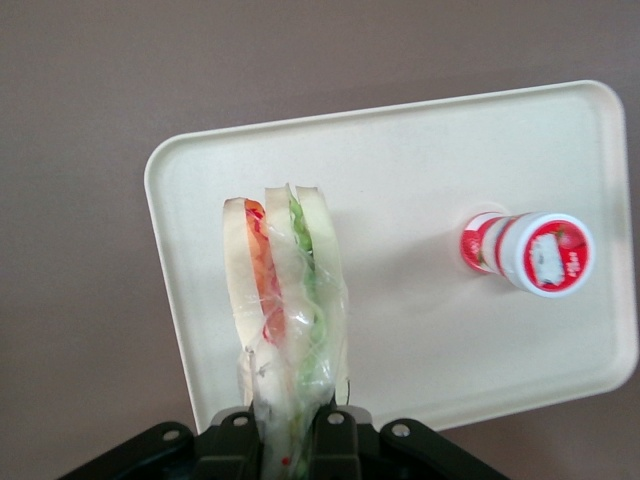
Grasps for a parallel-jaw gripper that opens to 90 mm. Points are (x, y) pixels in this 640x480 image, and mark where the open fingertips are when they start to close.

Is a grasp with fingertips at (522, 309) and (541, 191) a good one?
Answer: Yes

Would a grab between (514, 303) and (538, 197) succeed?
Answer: Yes

